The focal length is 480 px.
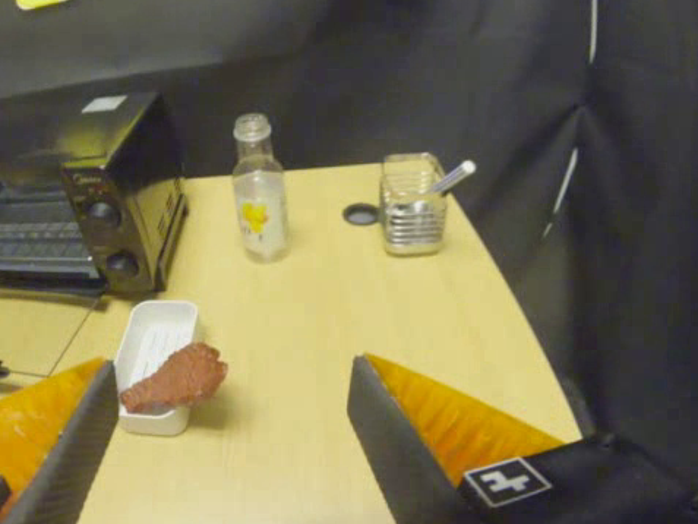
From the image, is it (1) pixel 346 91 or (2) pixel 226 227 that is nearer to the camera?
(2) pixel 226 227

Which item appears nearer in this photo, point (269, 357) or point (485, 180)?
point (269, 357)

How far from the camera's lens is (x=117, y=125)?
463 mm

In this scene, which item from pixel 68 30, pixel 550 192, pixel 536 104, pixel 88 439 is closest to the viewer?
pixel 88 439

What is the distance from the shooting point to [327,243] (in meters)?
0.61

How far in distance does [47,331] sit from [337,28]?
0.70 metres

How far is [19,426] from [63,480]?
0.068 ft

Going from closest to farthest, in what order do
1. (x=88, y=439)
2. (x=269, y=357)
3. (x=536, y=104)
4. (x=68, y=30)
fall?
1. (x=88, y=439)
2. (x=269, y=357)
3. (x=68, y=30)
4. (x=536, y=104)

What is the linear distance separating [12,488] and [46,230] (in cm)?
60.9

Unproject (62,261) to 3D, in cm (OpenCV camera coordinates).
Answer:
(-36.0, 1.0, 51.8)

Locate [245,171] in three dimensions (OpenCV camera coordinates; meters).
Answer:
(-0.116, -0.115, 0.510)

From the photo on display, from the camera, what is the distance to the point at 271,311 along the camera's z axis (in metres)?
0.50

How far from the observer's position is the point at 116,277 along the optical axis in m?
0.47

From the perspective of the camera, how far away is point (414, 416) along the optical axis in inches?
4.61

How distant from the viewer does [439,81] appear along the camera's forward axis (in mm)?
812

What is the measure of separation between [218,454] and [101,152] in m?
0.34

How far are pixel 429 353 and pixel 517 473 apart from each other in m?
0.38

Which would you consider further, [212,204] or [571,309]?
[571,309]

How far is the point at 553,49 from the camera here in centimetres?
79.6

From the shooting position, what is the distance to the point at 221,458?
352 millimetres

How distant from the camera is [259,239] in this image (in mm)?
554

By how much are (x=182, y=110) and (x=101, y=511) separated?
0.73 meters

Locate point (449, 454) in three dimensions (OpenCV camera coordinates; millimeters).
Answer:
(26, 51, 100)
